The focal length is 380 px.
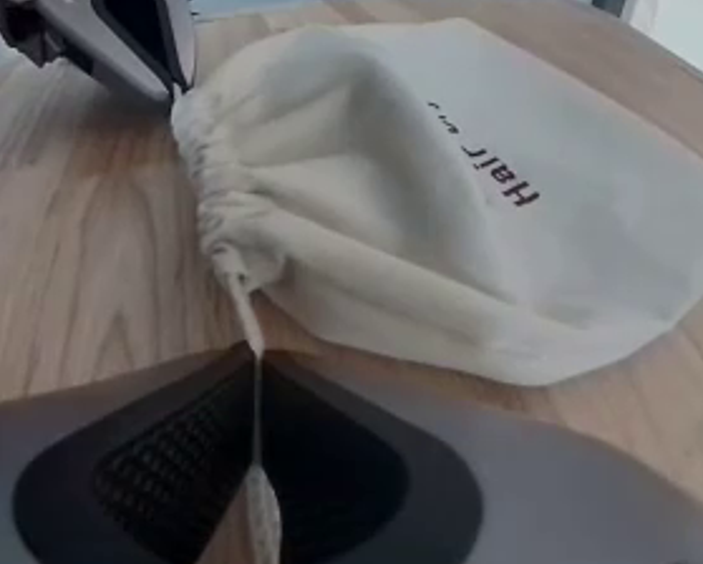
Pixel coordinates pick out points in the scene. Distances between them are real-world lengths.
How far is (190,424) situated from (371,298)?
73 mm

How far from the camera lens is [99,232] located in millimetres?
144

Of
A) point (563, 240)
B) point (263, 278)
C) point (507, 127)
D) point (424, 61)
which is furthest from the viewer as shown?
point (424, 61)

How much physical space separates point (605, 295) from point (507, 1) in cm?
41.1

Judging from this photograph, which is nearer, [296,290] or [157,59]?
[296,290]

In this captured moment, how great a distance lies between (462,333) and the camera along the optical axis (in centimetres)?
13.5

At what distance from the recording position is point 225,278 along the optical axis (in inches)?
5.30

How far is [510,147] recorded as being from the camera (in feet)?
0.560

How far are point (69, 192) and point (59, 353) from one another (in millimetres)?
93

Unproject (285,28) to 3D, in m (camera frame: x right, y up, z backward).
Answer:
(-0.053, 0.227, -0.290)

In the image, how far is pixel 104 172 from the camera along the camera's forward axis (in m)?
0.166

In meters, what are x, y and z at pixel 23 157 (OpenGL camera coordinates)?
(-0.197, 0.065, -0.169)

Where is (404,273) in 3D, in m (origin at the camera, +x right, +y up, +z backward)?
(0.018, 0.003, -0.134)

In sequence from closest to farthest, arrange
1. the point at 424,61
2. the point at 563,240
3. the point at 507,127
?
the point at 563,240 < the point at 507,127 < the point at 424,61

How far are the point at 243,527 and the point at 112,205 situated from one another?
142 mm

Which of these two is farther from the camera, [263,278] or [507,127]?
[507,127]

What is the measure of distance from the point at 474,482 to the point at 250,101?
0.529 feet

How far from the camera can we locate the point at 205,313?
130 millimetres

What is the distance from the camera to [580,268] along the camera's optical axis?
0.496 ft

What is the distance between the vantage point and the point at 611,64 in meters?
0.272

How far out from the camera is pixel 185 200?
159mm
